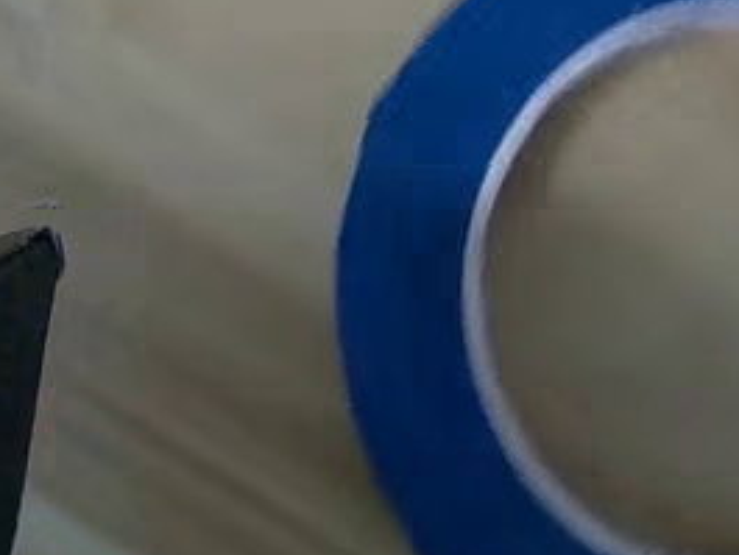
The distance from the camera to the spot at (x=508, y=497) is 145mm.
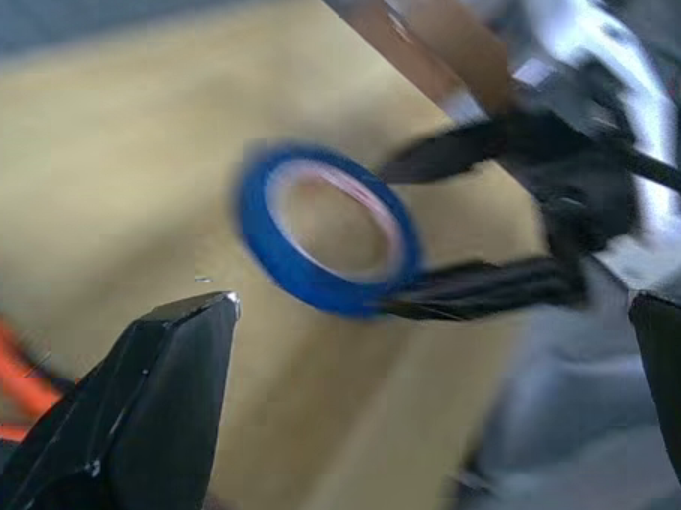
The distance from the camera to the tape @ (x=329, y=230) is 331mm.
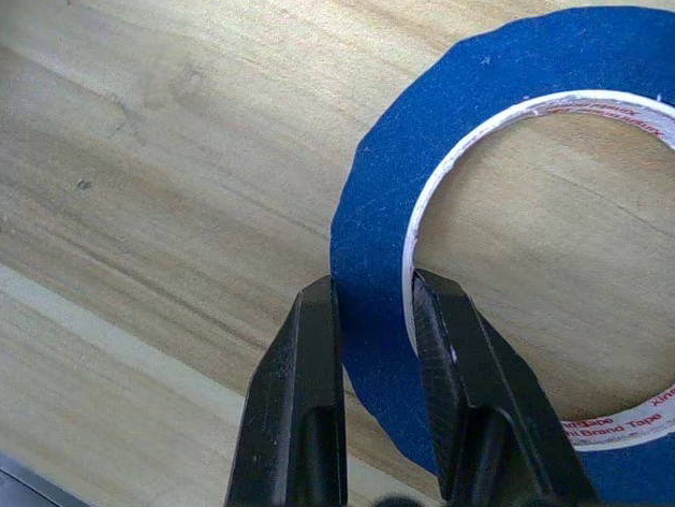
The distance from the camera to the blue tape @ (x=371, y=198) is 97mm.
